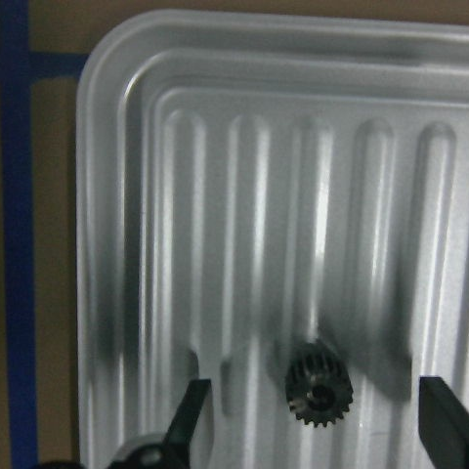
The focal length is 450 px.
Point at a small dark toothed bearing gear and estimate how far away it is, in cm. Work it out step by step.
Pixel: (319, 388)
Endpoints: (303, 345), (328, 421)
Size in pixels = √((328 - 303)² + (421 - 345)²) = 80 px
Physical size ≈ 2.5 cm
Depth = focal length × physical size / size in pixels = 450 × 2.5 / 80 = 14.1 cm
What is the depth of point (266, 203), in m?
0.149
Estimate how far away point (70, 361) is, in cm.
15.8
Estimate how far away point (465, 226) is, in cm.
15.1
